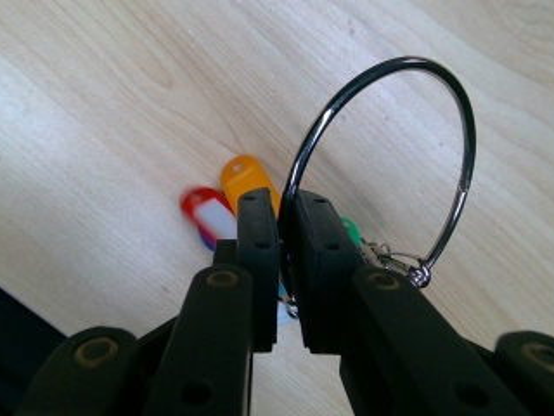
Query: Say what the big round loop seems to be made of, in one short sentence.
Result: It seems to be made of shiny metal.
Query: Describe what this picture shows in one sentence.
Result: A black two-fingered gripper is closed around a large shiny metal ring with colourful plastic key tags, above a pale wood-grain surface.
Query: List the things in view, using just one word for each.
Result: Gripper, ring, tags, clasp, table
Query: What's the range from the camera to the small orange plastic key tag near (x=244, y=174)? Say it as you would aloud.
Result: One hundred eighty millimetres.
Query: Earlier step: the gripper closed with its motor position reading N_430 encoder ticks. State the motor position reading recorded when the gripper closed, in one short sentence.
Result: The motor position reading was N_430 encoder ticks.
